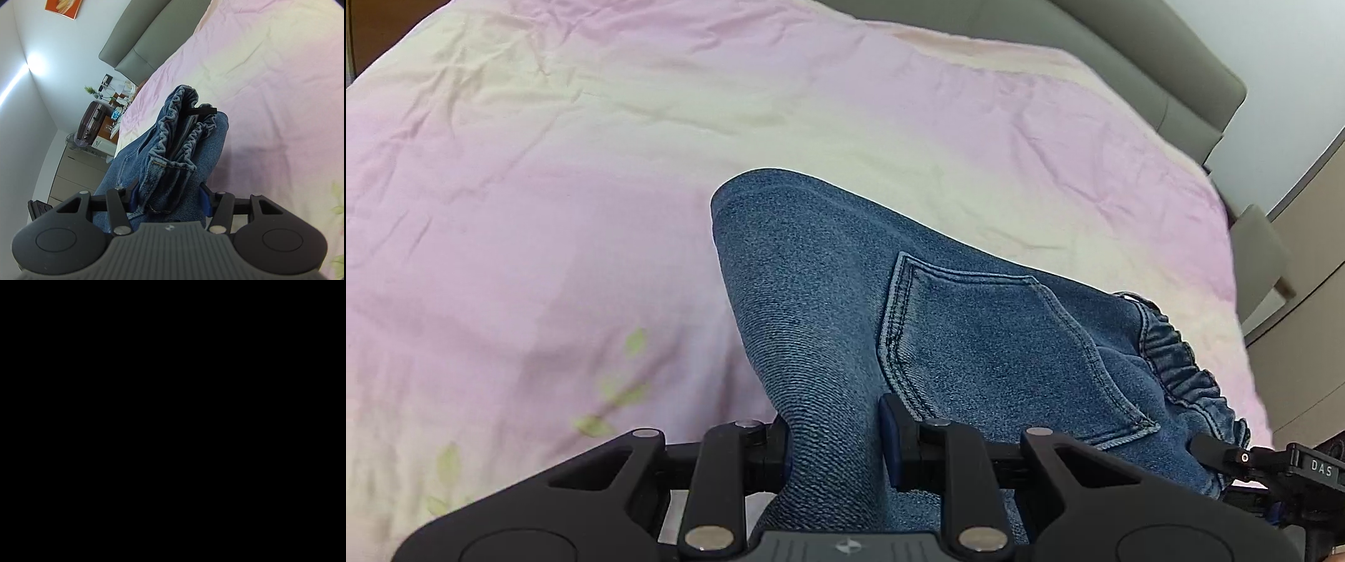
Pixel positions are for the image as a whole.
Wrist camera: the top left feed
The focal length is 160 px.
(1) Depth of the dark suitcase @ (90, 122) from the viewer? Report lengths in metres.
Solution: I'd estimate 1.782 m.
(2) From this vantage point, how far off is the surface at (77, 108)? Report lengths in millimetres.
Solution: Somewhere near 2125 mm.
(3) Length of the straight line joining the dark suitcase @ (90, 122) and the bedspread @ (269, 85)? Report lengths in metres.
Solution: Just about 1.927 m.
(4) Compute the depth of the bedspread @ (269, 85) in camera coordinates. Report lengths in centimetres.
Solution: 28.4 cm, roughly.
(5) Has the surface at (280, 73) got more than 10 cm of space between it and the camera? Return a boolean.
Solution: True
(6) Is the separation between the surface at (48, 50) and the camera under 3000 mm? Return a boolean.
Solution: True
